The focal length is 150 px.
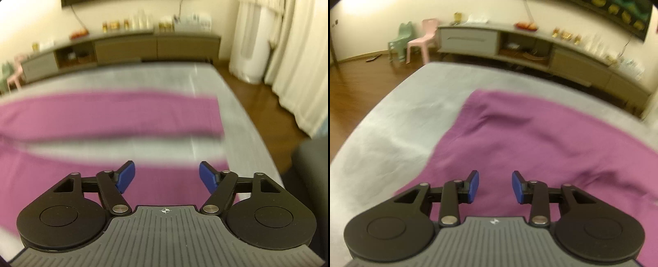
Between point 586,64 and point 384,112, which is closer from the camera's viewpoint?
point 384,112

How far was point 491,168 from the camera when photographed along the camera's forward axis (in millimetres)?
215

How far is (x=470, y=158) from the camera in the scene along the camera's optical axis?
0.222 meters

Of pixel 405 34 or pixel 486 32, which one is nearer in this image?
pixel 486 32

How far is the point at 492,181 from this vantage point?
7.97 inches

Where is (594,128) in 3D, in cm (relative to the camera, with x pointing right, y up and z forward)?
(24.1, 2.9, 31.3)

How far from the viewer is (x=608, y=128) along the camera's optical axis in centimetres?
32.4

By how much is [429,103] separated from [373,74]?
2012 mm

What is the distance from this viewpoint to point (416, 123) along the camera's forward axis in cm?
30.2

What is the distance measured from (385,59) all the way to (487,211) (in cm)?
272.1

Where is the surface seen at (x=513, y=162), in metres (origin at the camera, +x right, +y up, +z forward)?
(0.027, -0.034, 0.224)

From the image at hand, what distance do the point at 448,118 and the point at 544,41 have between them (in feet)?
4.851

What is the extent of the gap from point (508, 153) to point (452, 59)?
1708mm

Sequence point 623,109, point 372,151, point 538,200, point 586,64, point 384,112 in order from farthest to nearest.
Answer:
point 623,109 > point 586,64 > point 384,112 > point 372,151 > point 538,200

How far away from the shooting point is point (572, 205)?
0.225 ft

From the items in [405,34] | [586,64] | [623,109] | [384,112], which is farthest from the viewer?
[405,34]

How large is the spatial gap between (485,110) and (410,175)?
0.605ft

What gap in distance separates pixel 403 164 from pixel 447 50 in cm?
154.6

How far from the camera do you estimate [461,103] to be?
34.9cm

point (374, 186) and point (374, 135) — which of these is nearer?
point (374, 186)

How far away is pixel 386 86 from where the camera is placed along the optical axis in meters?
1.255

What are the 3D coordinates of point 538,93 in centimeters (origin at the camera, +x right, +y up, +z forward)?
(11.9, 12.9, 40.2)

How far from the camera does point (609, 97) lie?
1.267 metres
